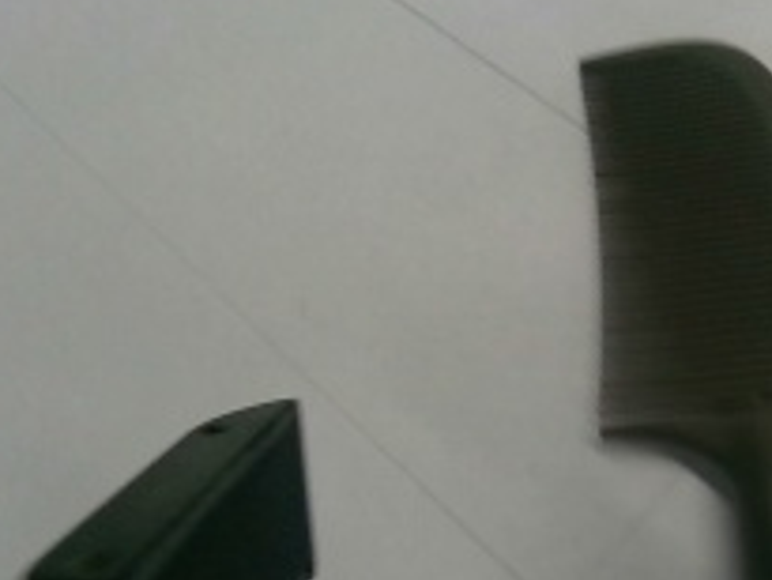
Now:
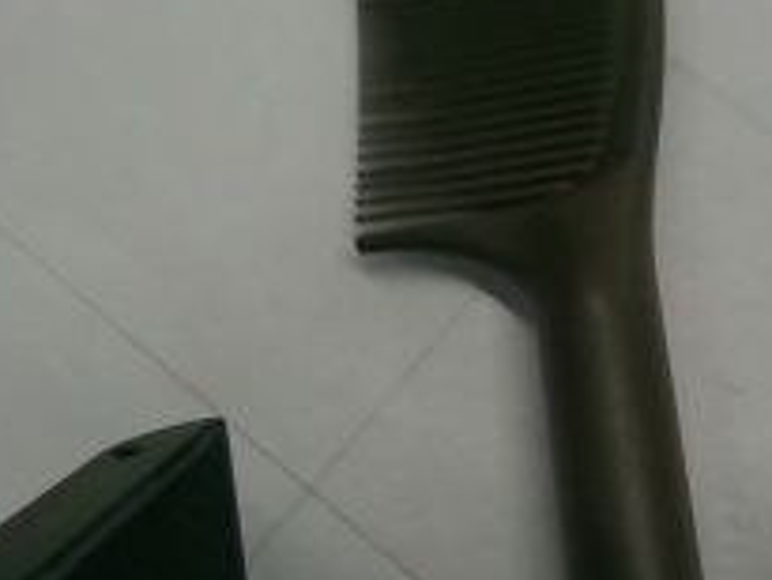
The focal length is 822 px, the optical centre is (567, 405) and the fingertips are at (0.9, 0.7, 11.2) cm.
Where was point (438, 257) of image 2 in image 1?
[657, 443]
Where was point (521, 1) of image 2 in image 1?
[724, 257]
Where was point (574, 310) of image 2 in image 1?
[767, 493]
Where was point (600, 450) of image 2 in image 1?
out of view
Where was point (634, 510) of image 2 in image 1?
out of view
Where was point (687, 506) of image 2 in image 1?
out of view
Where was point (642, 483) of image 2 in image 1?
out of view
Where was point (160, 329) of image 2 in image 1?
[447, 484]
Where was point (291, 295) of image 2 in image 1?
[544, 465]
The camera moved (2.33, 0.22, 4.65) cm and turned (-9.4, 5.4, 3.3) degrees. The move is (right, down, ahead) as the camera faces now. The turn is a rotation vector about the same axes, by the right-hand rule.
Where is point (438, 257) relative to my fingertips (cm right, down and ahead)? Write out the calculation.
Same point in image 1: (657, 443)
Lens distortion: small
Without the rotation = (657, 443) rotated by (9.4, -5.4, -3.3) degrees = (578, 305)
Disparity in x = 578 - 438 = 140 px
Pixels from centre = 578 - 567 = 11 px
Depth = (focal length * move right - pixels from centre * move ahead) / disparity = (822 * 2.33 - 11 * 4.65) / 140 = (1915.26 - 51.15) / 140 = 1864.11 / 140 = 13.3 cm
Right of the camera = (x - centre x) * depth / focal length = (438 - 567) * 13.3 / 822 = -2.1 cm
Down from the camera = (y - centre y) * depth / focal length = (257 - 405) * 13.3 / 822 = -2.4 cm
Offset = (right, down, depth) - fingertips = (-2.1, -2.4, 13.3) - (0.9, 0.7, 11.2) = (-3.0, -3.1, 2.1) cm
Would the fingertips close on that exact spot? no
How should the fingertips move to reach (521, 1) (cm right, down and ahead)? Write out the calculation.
Same point in image 1: (724, 257)
Lens distortion: small
Without the rotation = (724, 257) rotated by (9.4, -5.4, -3.3) degrees = (637, 108)
Disparity in x = 637 - 521 = 116 px
Pixels from centre = 637 - 567 = 70 px
Depth = (focal length * move right - pixels from centre * move ahead) / disparity = (822 * 2.33 - 70 * 4.65) / 116 = (1915.26 - 325.5) / 116 = 1589.76 / 116 = 13.7 cm
Right of the camera = (x - centre x) * depth / focal length = (521 - 567) * 13.7 / 822 = -0.8 cm
Down from the camera = (y - centre y) * depth / focal length = (1 - 405) * 13.7 / 822 = -6.7 cm
Offset = (right, down, depth) - fingertips = (-0.8, -6.7, 13.7) - (0.9, 0.7, 11.2) = (-1.7, -7.4, 2.5) cm
Would the fingertips close on that exact spot? no
